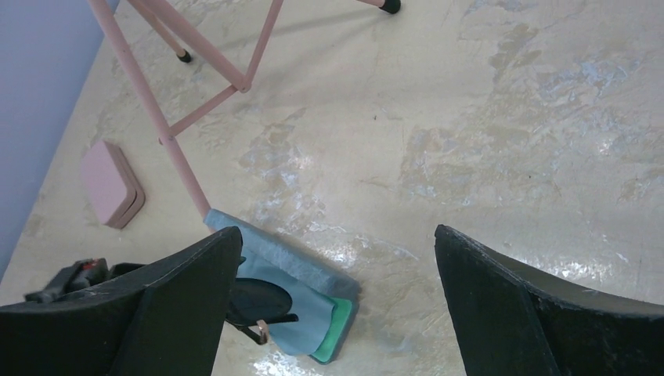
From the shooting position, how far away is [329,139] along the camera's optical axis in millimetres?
410

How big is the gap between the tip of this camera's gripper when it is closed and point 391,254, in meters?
0.20

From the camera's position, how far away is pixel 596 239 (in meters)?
0.27

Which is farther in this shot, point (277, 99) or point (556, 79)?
point (277, 99)

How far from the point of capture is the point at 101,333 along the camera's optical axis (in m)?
0.06

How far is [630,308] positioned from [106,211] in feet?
1.92

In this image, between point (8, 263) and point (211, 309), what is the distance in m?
0.81

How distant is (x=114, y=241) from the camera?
1.679 ft

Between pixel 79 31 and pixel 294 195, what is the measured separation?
2.453 ft

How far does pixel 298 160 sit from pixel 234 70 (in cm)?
13.6

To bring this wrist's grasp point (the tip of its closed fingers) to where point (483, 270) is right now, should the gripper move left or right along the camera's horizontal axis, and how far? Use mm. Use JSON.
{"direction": "right", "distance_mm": 44}

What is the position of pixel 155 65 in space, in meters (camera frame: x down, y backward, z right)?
(-0.237, -0.627, -0.341)

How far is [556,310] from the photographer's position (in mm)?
66

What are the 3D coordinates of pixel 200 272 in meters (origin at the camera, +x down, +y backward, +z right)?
(0.025, -0.106, -0.043)

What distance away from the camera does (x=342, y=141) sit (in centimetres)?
40.1

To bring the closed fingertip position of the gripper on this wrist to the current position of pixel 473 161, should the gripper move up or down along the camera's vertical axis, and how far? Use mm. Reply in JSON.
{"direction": "up", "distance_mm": 56}

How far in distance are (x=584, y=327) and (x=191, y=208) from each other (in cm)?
47.6

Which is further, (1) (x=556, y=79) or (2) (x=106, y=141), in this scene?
(2) (x=106, y=141)

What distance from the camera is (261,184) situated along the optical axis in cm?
43.1

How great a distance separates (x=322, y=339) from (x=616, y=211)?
0.28 metres

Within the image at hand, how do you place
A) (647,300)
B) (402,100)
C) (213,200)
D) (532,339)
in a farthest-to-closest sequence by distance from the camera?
(213,200), (402,100), (647,300), (532,339)

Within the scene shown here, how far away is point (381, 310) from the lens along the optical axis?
322 millimetres

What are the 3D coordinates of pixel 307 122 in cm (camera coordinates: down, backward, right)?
(-8.9, -43.3, -4.0)

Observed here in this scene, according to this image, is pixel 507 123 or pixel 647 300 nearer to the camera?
pixel 647 300

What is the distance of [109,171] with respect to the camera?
0.52 meters

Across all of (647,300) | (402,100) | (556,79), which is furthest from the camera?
(402,100)

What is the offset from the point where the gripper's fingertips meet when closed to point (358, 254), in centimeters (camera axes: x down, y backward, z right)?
(3.7, -20.1, 2.2)
